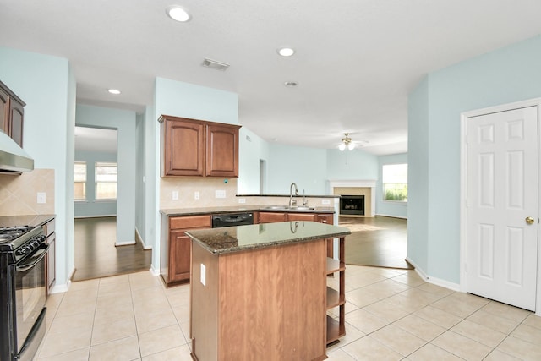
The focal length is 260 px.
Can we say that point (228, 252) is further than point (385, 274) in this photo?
No

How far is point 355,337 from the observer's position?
2143 mm

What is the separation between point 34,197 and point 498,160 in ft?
16.7

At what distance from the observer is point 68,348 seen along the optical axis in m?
1.98

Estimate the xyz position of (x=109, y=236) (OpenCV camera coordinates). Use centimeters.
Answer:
(-382, 132, 618)

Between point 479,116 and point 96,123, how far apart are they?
5.90 meters

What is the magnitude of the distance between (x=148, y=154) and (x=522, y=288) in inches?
207

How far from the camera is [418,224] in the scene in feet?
12.4

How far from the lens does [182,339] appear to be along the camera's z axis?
2105mm

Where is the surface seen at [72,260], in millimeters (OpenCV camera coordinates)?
(-2669, 1081, 3510)

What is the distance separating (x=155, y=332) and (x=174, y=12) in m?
2.71

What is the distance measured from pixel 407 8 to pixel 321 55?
38.4 inches

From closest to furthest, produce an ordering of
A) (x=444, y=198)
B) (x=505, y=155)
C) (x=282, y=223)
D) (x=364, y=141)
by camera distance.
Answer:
(x=282, y=223)
(x=505, y=155)
(x=444, y=198)
(x=364, y=141)

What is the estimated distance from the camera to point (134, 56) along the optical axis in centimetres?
294

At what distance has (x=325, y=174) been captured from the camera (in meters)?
9.98

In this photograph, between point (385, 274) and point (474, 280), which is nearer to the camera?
point (474, 280)

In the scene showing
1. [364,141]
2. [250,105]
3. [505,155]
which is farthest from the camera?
[364,141]

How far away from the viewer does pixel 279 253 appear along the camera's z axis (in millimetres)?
1669

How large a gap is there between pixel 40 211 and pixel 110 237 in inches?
135

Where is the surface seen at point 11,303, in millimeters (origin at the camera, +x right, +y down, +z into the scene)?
(-1522, 725, 1531)

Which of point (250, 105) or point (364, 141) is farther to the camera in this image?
point (364, 141)

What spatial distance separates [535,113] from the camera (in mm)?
2592

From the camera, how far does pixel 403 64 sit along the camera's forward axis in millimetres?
3188
